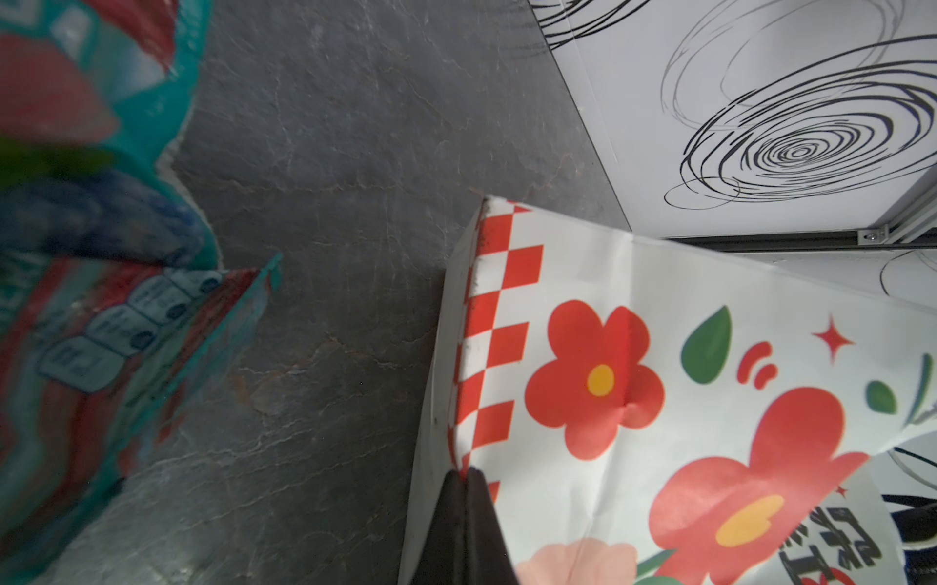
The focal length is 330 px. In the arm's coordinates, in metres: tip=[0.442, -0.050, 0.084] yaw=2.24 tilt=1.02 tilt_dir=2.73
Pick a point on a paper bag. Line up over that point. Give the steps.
Paper bag: at (665, 391)
Spot straight below the gripper: (318, 417)
Gap right in the picture ~ 0.046 m
Gap up in the picture ~ 0.021 m
Picture right, in the arm's axes = (cos(yaw), sin(yaw)) = (cos(2.24), sin(2.24)) = (-0.620, 0.784)
Picture up, in the arm's axes = (-sin(yaw), cos(yaw)) = (-0.784, -0.620)
Move = gap right * picture right + gap up * picture up = 0.046 * (-0.620, 0.784) + 0.021 * (-0.784, -0.620) = (-0.045, 0.023) m
Target = tip + move = (0.442, -0.050) + (-0.045, 0.023) = (0.397, -0.027) m
Distance to move = sqrt((-0.045)**2 + 0.023**2) = 0.051 m
Lined up already (within 0.02 m)? 0.051 >= 0.02, so no
